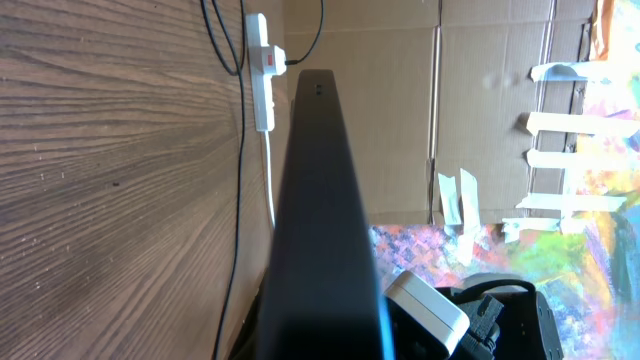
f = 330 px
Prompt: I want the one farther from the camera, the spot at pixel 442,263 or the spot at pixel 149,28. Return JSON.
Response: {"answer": "spot at pixel 442,263"}

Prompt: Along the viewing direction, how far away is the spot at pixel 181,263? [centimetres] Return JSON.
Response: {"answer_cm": 32.5}

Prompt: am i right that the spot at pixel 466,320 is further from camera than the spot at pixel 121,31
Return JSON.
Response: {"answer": false}

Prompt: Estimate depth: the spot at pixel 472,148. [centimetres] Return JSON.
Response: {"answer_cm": 100.3}

